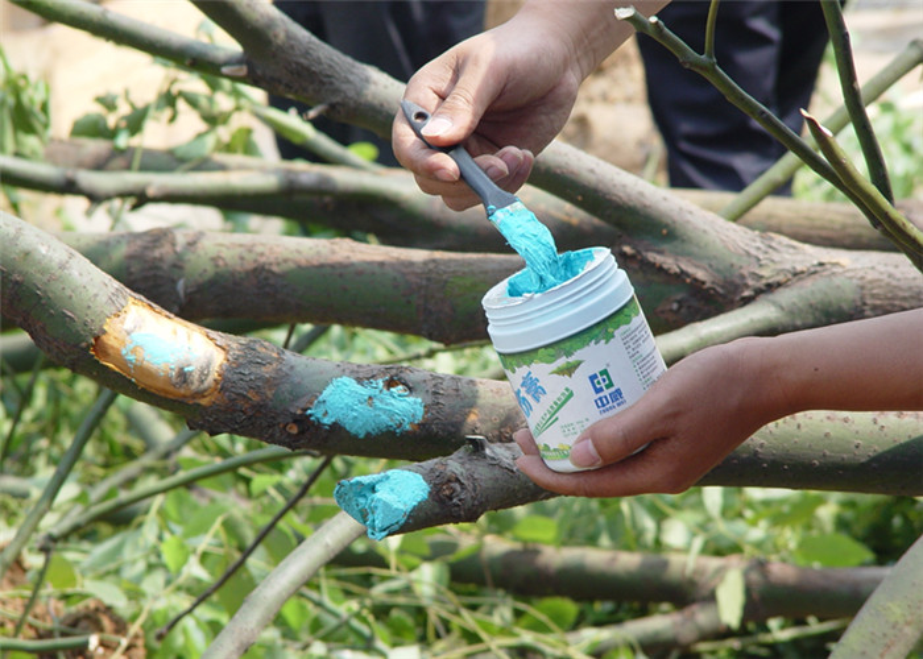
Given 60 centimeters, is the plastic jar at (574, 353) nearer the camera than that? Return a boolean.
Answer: false
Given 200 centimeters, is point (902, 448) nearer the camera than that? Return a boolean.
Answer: true
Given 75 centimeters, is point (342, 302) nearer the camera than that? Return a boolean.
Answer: false
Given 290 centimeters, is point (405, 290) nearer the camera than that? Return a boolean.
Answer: true
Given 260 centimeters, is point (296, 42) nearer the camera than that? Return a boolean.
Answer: true
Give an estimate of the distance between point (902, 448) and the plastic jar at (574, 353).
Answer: 29 centimeters
